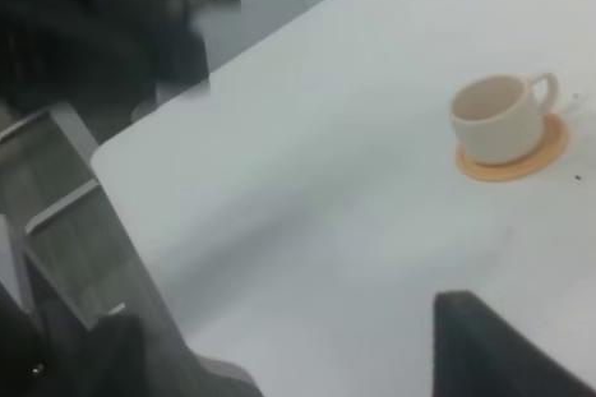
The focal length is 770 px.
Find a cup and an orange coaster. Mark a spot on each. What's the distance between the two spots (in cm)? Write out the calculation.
Cup: pixel (498, 115), depth: about 46.8 cm
Orange coaster: pixel (555, 141), depth: about 48.7 cm
Difference in the image plane: about 4.4 cm
Depth difference = 48.7 - 46.8 = 1.9 cm
Total distance = sqrt(difference in the image plane^2 + depth difference^2) = sqrt(4.4^2 + 1.9^2) = 4.8 cm
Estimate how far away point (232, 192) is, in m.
0.593
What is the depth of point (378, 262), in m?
0.464
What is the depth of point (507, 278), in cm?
41.4
